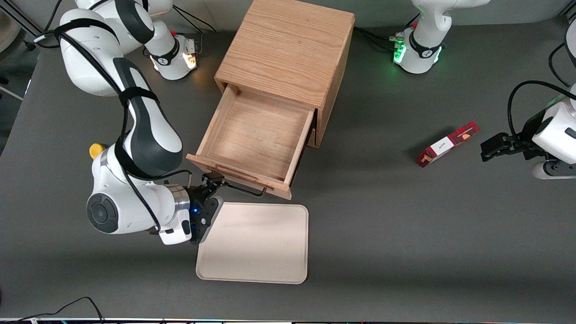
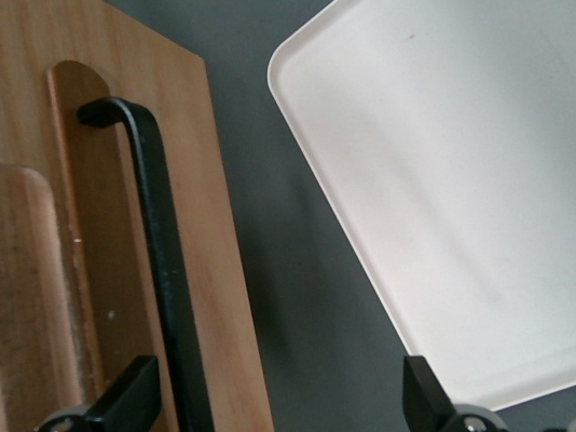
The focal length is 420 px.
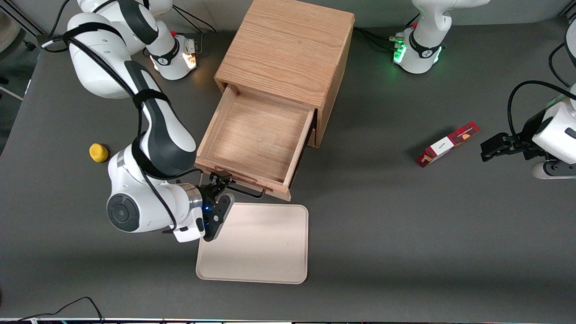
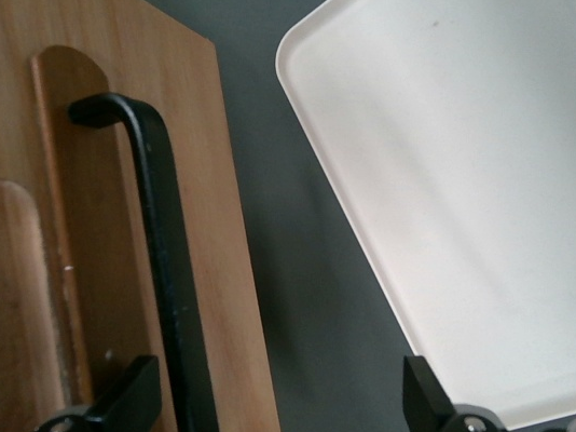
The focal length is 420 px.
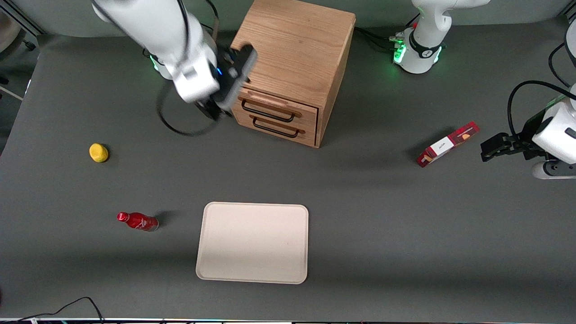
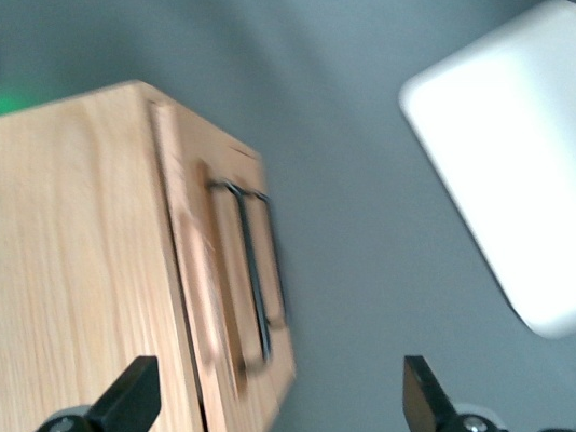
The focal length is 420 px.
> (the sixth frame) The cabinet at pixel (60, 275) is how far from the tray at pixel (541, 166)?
About 59.7 cm
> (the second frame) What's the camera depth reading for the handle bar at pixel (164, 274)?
About 14.4 cm
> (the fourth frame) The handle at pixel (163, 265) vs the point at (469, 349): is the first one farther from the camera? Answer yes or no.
No
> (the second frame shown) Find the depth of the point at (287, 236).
About 42.3 cm
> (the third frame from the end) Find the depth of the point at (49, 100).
About 13.8 cm
